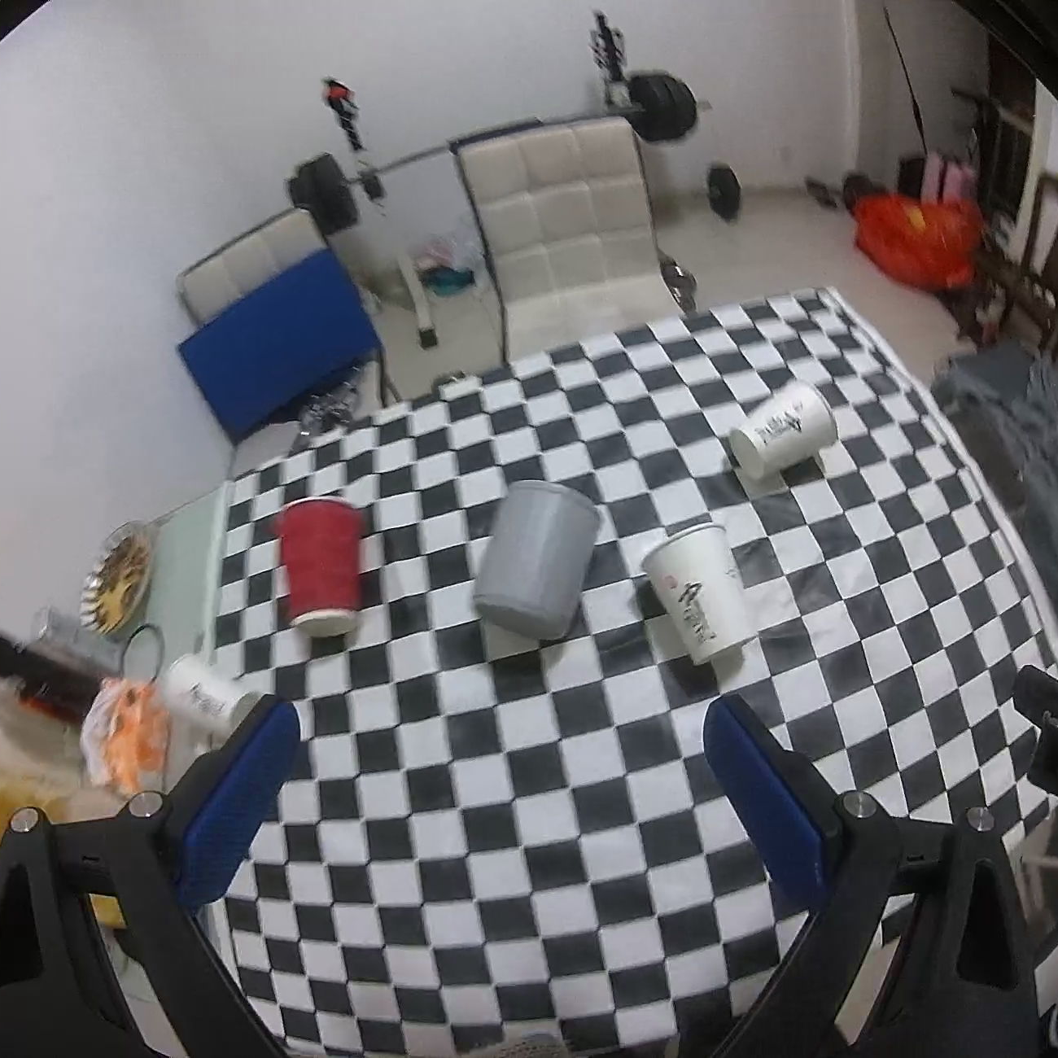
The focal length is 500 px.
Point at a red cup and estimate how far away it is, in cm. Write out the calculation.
Location: (321, 563)
Endpoints: (318, 498), (324, 637)
Size in pixels = sqrt((324 - 318)^2 + (637 - 498)^2) = 139 px
Physical size: about 12.6 cm
Distance = focal length * physical size / size in pixels = 500 * 12.6 / 139 = 45.3 cm
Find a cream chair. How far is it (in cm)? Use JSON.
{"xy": [569, 219], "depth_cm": 95.2}
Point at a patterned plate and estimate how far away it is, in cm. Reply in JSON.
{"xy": [117, 582], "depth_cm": 57.9}
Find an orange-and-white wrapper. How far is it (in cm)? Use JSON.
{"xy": [124, 732], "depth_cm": 41.0}
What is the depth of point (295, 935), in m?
0.327
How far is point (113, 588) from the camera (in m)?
0.577
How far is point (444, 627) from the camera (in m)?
0.436
